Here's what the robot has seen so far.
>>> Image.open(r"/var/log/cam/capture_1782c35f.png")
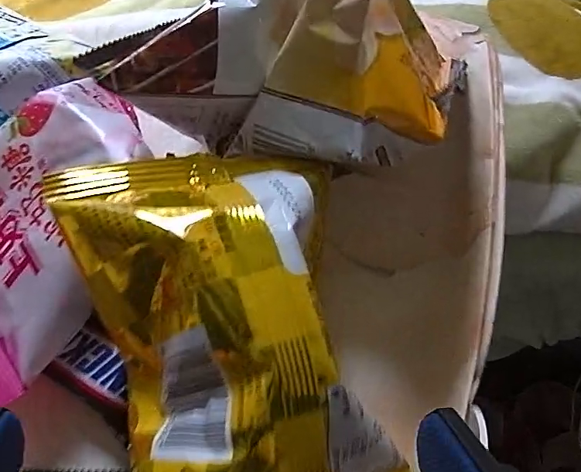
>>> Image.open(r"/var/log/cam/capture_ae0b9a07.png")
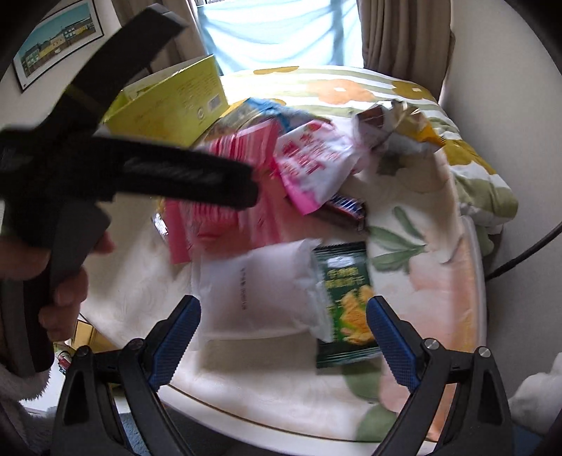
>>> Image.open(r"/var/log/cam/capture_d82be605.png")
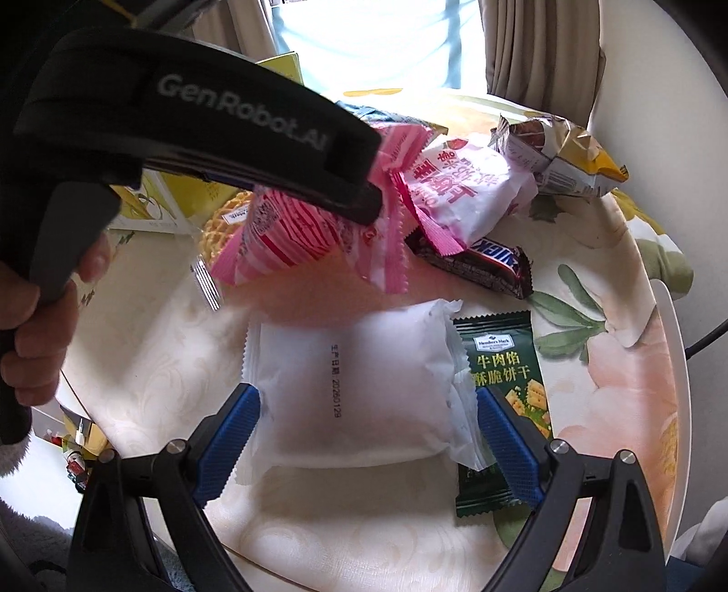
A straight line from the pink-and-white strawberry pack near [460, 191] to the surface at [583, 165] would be 107 mm long.
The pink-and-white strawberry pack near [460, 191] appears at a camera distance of 155 mm.
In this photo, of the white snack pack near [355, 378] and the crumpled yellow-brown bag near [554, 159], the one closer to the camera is the white snack pack.
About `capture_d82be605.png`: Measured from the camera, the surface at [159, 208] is 186 mm away.
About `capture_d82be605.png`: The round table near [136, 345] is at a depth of 166 mm.
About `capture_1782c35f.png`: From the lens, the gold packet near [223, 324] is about 105 mm away.
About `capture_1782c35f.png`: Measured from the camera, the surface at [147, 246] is 113 mm away.
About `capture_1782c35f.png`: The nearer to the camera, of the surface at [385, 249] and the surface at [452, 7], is the surface at [385, 249].
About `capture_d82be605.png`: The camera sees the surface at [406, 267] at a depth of 168 mm.
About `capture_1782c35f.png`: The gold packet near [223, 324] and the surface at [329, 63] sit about 80 mm from each other.
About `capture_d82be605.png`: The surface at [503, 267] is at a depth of 140 mm.
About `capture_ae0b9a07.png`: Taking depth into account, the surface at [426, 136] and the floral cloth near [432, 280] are 141 mm apart.
